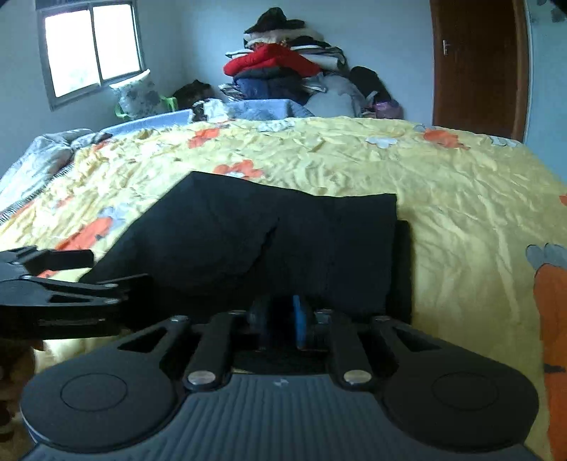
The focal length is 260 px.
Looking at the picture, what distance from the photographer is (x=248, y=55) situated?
1476mm

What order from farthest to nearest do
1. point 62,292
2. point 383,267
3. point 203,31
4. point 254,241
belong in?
point 203,31 > point 254,241 > point 383,267 > point 62,292

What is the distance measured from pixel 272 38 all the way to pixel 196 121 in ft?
3.93

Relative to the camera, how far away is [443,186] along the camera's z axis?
0.30 m

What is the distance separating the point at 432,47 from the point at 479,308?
2.30 metres

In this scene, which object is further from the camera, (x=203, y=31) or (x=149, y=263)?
(x=203, y=31)

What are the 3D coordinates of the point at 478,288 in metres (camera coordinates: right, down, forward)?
(0.154, 0.038, 0.168)

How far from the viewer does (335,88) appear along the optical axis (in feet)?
5.30

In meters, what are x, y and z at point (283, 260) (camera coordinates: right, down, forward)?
(-0.001, 0.014, 0.194)

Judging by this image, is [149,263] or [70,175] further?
[70,175]

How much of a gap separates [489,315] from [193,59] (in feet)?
9.56

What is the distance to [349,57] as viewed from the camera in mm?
1757

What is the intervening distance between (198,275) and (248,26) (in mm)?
2509

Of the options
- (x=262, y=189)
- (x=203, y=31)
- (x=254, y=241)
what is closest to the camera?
(x=254, y=241)

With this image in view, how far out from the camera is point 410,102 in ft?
5.94

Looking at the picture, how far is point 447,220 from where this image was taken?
238 mm

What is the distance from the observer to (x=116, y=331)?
11.9 centimetres

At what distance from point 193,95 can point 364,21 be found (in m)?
1.67

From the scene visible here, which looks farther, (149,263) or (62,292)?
(149,263)

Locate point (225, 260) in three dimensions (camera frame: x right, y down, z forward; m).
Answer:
(-0.045, 0.015, 0.201)

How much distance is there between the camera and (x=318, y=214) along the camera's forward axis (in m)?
0.22

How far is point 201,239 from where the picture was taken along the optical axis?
22.5cm

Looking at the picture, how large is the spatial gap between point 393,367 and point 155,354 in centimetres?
6.4
